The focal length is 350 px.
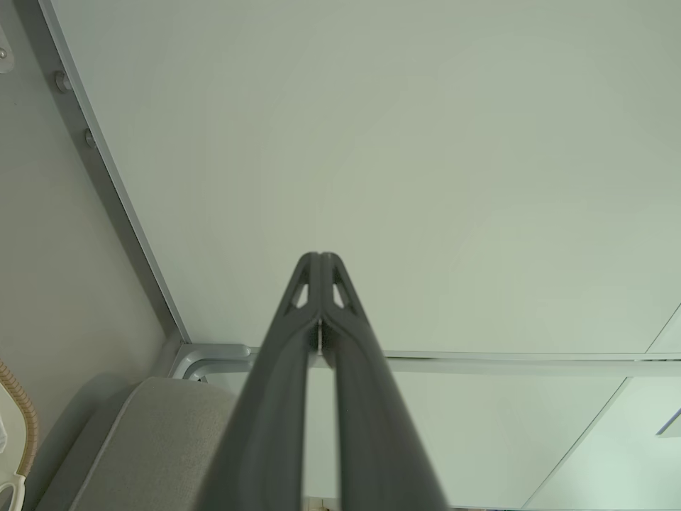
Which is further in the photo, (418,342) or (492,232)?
(418,342)

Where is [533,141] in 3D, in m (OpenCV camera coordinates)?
(0.291, -0.172, 0.537)

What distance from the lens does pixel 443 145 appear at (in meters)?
0.551

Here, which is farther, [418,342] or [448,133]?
[418,342]

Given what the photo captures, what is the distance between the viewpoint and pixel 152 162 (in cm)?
57.6

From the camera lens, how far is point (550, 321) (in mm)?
770

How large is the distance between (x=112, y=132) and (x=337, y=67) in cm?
39.0

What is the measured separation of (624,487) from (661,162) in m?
1.215

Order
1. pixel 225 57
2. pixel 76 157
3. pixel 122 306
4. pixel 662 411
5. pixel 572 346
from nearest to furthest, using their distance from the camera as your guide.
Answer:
pixel 225 57, pixel 76 157, pixel 122 306, pixel 572 346, pixel 662 411

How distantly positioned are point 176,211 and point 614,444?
52.80 inches

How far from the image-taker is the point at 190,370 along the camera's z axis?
890mm

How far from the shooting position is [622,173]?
55.9 centimetres

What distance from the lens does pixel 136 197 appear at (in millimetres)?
618

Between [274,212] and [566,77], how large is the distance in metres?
0.485

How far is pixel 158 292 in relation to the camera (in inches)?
33.43

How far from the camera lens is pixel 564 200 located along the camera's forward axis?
23.39 inches

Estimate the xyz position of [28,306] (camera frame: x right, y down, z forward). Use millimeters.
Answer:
(-485, 81, 491)

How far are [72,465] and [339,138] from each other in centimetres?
68.5

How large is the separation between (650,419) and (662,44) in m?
0.964

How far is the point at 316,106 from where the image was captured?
1.715ft

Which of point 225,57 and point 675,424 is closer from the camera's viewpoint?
point 225,57

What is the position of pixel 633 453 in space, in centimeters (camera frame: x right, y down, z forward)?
(87.1, 59.1, 107.4)

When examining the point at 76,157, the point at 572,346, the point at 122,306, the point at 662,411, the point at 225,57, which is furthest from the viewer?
the point at 662,411
